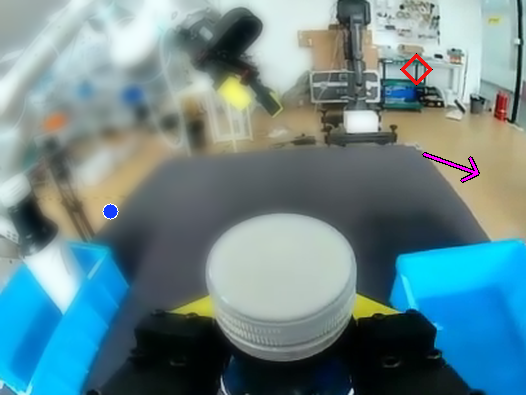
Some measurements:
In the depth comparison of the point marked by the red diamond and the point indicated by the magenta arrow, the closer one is the point indicated by the magenta arrow.
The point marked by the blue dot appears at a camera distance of 2.03 meters.
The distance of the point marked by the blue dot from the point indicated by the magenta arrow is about 3.11 meters.
